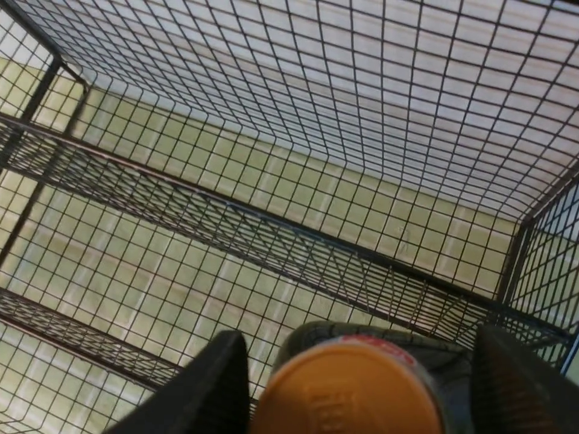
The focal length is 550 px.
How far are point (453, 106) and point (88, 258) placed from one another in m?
0.304

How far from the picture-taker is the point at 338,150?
388 mm

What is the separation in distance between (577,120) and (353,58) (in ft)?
0.340

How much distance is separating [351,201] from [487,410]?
12.11 inches

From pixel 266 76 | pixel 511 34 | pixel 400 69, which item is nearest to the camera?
pixel 511 34

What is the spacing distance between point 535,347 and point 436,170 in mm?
169

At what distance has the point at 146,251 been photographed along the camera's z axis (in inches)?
16.93

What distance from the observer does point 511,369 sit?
0.297 ft

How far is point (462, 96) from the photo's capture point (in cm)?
24.6

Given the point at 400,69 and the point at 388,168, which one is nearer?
the point at 400,69

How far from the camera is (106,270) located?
0.432m

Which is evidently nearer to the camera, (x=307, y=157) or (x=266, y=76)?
(x=266, y=76)

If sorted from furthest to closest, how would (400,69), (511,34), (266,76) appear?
(266,76), (400,69), (511,34)

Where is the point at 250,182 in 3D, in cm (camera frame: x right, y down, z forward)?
(-3.0, -2.7, 42.8)

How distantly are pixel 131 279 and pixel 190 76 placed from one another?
6.29 inches

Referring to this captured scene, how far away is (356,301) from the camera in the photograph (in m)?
0.370

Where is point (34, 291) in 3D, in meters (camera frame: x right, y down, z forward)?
(-0.193, 0.057, 0.437)

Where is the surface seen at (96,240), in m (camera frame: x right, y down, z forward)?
(-0.148, 0.019, 0.440)

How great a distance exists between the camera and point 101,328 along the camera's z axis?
420 mm

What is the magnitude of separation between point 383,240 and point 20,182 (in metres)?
0.299

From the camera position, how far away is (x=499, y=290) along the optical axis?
36.1 cm

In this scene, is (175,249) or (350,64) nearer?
(350,64)

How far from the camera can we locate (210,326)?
40.3 cm
